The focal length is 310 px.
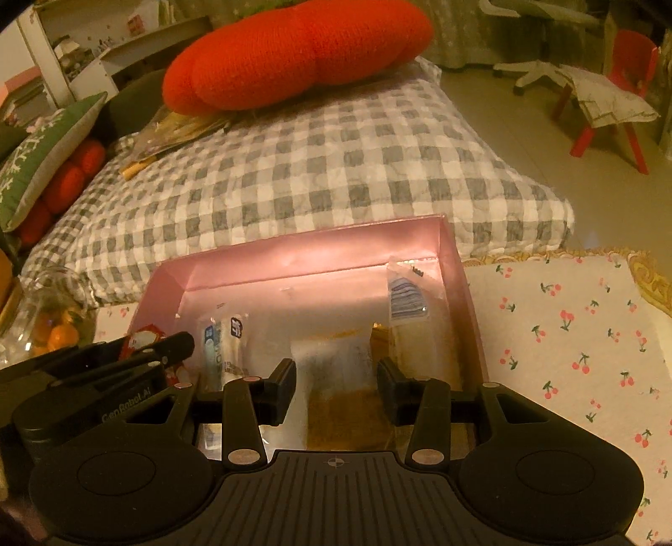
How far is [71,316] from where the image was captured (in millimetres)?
279

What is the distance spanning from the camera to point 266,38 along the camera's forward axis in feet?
0.76

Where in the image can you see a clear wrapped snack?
(331, 360)

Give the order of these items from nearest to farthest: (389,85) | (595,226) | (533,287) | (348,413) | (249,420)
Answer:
1. (249,420)
2. (348,413)
3. (533,287)
4. (389,85)
5. (595,226)

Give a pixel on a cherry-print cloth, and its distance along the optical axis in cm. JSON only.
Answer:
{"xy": [566, 336], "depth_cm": 17.6}

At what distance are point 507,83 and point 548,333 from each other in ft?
5.49

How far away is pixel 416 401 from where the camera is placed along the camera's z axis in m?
0.09

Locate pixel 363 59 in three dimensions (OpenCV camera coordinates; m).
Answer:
(0.027, -0.241, 0.263)

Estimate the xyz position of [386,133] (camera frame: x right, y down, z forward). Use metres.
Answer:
(0.043, -0.136, 0.247)

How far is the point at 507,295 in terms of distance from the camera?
0.684 ft

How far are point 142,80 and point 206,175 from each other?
1.857 feet

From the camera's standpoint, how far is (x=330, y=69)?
264mm

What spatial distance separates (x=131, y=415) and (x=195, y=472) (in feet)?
0.10

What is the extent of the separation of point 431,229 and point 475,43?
5.964 feet

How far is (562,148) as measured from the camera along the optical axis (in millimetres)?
802

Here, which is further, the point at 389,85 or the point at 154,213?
the point at 389,85

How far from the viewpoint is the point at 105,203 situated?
1.126 ft

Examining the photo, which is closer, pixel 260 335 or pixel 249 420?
pixel 249 420

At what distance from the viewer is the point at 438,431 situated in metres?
0.07
